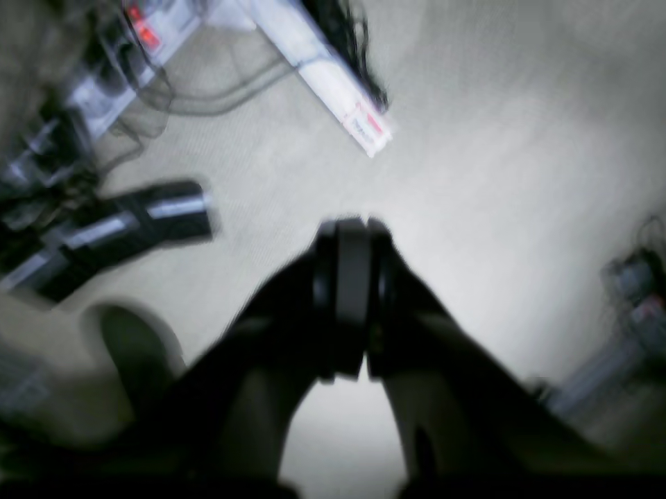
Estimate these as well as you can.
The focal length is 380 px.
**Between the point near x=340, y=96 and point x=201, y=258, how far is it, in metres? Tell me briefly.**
Approximately 0.431 metres.

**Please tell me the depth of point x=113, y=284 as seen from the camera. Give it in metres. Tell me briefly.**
Roughly 0.778 metres.

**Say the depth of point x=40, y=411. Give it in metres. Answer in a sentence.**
It's roughly 0.860 metres from the lens.

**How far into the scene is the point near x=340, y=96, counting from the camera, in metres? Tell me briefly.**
Estimated at 0.708 metres.

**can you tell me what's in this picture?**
it's a blurry view of a pale surface with a dark gripper at the bottom, a long white strip-like object with a red and white label at the top, and some thin cables and dark items off to the left.

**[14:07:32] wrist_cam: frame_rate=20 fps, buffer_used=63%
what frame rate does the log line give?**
the log gives a frame rate of 20 fps.

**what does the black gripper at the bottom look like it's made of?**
probably black plastic or rubber

